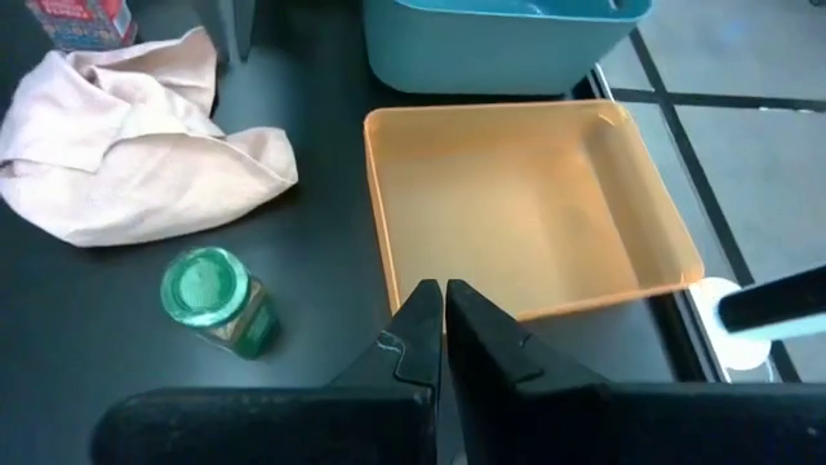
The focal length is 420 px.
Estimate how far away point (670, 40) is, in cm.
204.8
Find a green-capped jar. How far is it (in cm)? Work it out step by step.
Position in the image: (213, 297)
Opposite edges: (201, 333), (240, 263)
Size in the image = √((240 - 201)² + (333 - 263)²) = 80 px
Real size ≈ 4.2 cm
Depth = focal length × real size / size in the image = 420 × 4.2 / 80 = 22.1 cm
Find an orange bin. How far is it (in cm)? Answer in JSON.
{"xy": [523, 206], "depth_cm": 41.0}
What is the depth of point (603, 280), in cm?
38.8
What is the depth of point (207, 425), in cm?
3.4
